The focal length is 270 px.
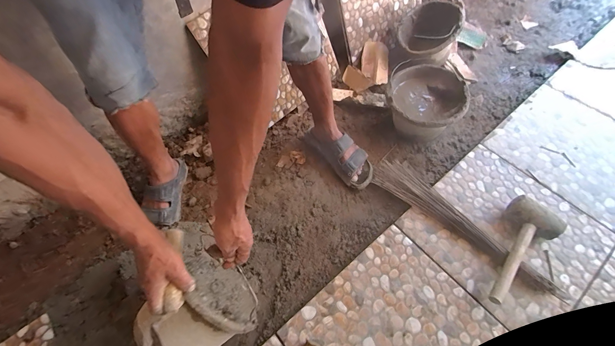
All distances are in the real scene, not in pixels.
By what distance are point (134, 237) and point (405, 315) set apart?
1.925ft

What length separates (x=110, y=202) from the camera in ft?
1.183

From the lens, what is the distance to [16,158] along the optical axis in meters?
0.275

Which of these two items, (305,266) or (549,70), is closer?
(305,266)

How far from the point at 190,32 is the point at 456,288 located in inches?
37.57

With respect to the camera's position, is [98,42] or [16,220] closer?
[98,42]

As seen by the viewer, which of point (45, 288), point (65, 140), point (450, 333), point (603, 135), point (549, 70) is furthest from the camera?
point (549, 70)

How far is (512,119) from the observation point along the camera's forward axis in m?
0.906

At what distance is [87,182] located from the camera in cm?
33.3

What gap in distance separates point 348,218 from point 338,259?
4.73 inches

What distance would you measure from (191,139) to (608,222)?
1237 mm

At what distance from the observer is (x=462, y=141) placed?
2.943ft

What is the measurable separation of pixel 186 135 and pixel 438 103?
849 mm

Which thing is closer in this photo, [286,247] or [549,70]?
[286,247]

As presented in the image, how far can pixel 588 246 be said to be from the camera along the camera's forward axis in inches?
27.54

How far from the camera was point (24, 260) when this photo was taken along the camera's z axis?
0.779 meters

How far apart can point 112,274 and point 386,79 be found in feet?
3.456

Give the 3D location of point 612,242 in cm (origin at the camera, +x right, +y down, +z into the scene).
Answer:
(78.1, 17.8, 70.4)

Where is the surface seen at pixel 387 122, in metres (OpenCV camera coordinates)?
(0.279, -0.177, 0.961)

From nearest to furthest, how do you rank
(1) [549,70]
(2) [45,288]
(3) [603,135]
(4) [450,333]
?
(4) [450,333], (2) [45,288], (3) [603,135], (1) [549,70]

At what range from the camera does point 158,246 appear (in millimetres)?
421

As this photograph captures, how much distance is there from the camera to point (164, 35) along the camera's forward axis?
726 millimetres

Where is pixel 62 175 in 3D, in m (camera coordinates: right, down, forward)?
(-0.277, 0.003, 0.310)
